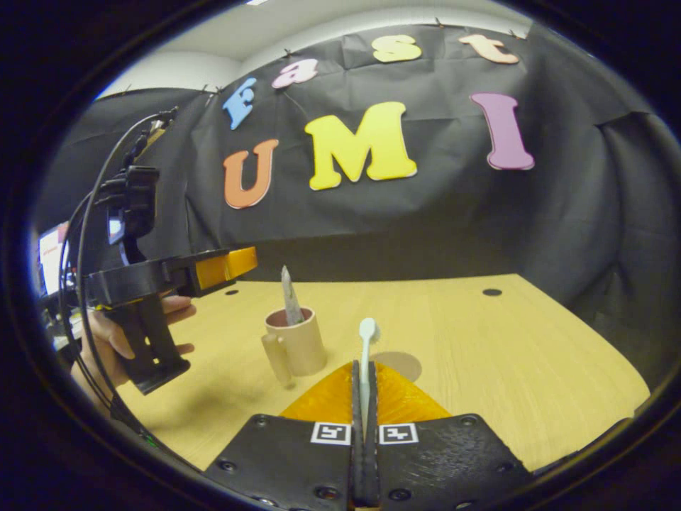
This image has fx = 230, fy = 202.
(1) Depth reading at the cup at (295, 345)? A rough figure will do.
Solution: I'd estimate 268 millimetres.
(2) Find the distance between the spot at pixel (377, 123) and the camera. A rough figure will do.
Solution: That's 630 millimetres.
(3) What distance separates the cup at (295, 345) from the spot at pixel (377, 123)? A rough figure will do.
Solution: Roughly 744 millimetres.
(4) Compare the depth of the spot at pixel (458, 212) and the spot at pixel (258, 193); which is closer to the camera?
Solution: The spot at pixel (458, 212), I think.
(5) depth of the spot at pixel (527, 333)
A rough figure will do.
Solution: It's 267 millimetres away.
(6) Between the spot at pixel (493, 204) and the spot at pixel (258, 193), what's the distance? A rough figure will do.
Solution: Approximately 835 millimetres.
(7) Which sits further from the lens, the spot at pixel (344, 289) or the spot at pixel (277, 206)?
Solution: My answer is the spot at pixel (277, 206).
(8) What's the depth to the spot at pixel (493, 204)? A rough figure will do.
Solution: Roughly 528 millimetres.
